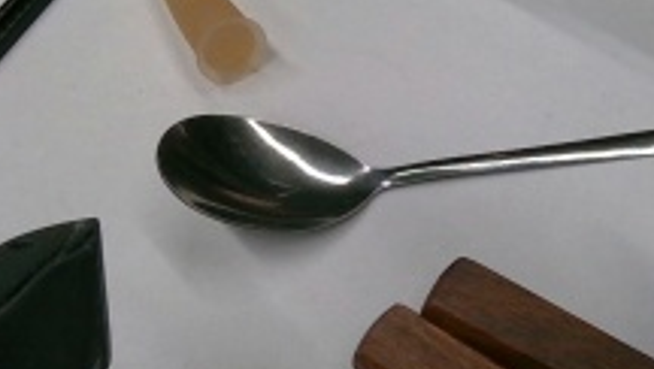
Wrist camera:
pixel of the white table:
(467, 58)
steel spoon pixel:
(343, 176)
